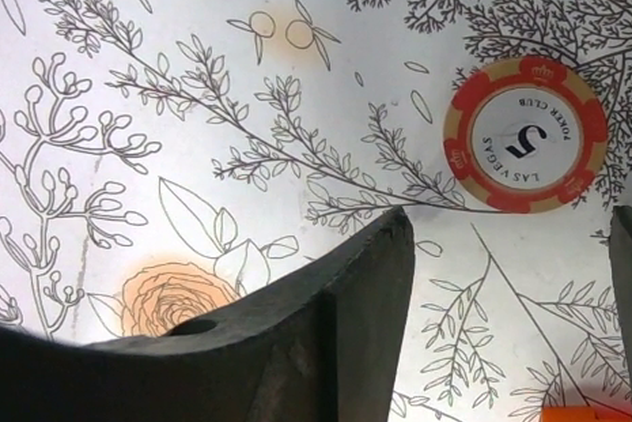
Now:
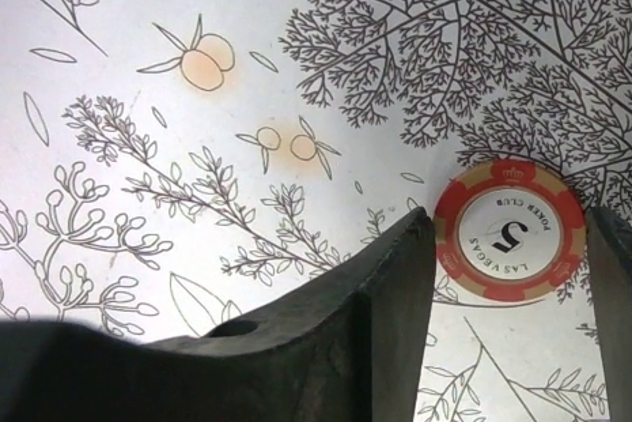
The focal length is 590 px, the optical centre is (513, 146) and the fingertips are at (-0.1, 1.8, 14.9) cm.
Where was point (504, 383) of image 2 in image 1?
[514, 297]
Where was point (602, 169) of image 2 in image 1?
[621, 56]
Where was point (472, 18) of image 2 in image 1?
out of view
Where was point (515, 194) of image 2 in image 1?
[539, 95]
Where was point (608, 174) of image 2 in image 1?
[626, 63]
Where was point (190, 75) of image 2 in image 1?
out of view
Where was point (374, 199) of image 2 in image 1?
[376, 92]
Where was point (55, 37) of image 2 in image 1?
out of view
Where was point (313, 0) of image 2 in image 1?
out of view
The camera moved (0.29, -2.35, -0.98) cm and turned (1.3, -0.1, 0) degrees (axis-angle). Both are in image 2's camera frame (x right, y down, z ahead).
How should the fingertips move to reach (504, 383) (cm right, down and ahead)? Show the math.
Match in image 1: (514, 297)
Lens distortion: small
With the camera's turn undone = (514, 297) rotated by (-1.3, 0.1, 0) degrees = (515, 311)
Parallax in y = 311 - 383 = -72 px
Pixels from centre = 311 - 146 = 165 px
Depth = (focal length * move down - pixels from centre * move ahead) / parallax = (590 * (-2.35) - 165 * (-0.98)) / (-72) = (-1386.5 - (-161.7)) / (-72) = -1224.8 / (-72) = 17.0 cm
Right of the camera = (x - centre x) * depth / focal length = (504 - 513) * 17.0 / 590 = -0.3 cm
Down from the camera = (y - centre y) * depth / focal length = (383 - 146) * 17.0 / 590 = 6.8 cm
Offset = (right, down, depth) - fingertips = (-0.3, 6.8, 17.0) - (-0.1, 1.8, 14.9) = (-0.2, 5.0, 2.1) cm
Between the fingers? no
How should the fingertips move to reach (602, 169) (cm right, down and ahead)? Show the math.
Match in image 1: (621, 56)
Lens distortion: small
With the camera's turn undone = (621, 56) rotated by (-1.3, 0.1, 0) degrees = (622, 70)
Parallax in y = 70 - 169 = -99 px
Pixels from centre = 70 - 146 = -76 px
Depth = (focal length * move down - pixels from centre * move ahead) / parallax = (590 * (-2.35) - (-76) * (-0.98)) / (-99) = (-1386.5 - 74.48) / (-99) = -1460.98 / (-99) = 14.8 cm
Right of the camera = (x - centre x) * depth / focal length = (602 - 513) * 14.8 / 590 = 2.2 cm
Down from the camera = (y - centre y) * depth / focal length = (169 - 146) * 14.8 / 590 = 0.6 cm
Offset = (right, down, depth) - fingertips = (2.2, 0.6, 14.8) - (-0.1, 1.8, 14.9) = (2.3, -1.2, -0.1) cm
Between the fingers? maybe
